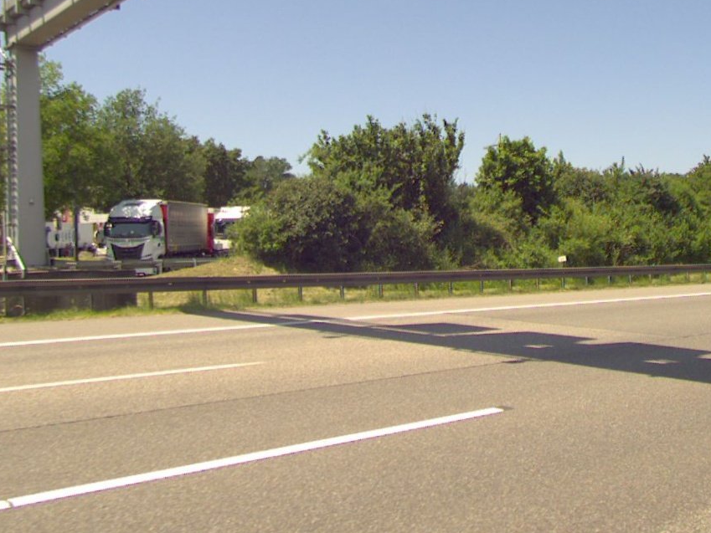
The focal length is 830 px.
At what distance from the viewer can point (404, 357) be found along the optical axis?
419 inches

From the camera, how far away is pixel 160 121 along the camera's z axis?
5327cm

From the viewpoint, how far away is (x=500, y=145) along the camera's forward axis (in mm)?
39882

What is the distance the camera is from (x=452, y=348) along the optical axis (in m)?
11.5

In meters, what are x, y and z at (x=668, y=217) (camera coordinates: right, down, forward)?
(16.16, -2.42, 42.64)

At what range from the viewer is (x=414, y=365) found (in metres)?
9.95

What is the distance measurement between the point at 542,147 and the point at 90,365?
31434mm

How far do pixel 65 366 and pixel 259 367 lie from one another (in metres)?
2.34

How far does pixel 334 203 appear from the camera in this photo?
1120 inches

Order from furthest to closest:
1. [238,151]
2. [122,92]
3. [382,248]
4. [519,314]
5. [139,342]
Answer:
1. [238,151]
2. [122,92]
3. [382,248]
4. [519,314]
5. [139,342]

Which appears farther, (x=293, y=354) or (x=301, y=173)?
(x=301, y=173)

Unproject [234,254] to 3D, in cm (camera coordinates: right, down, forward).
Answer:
(-415, -39, 2853)

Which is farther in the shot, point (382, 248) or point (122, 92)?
point (122, 92)

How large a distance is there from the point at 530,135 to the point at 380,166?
36.6 ft

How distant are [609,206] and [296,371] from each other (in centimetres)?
3363

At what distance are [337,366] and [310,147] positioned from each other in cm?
2432

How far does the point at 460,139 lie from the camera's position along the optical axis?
107 ft

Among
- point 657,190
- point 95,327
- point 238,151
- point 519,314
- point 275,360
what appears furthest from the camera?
point 238,151

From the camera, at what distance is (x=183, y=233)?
46933 mm

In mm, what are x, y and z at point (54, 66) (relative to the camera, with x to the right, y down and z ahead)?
(-15447, -9902, 42614)

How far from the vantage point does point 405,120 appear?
106 ft

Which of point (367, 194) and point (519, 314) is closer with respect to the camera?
point (519, 314)

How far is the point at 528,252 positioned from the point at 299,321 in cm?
2101
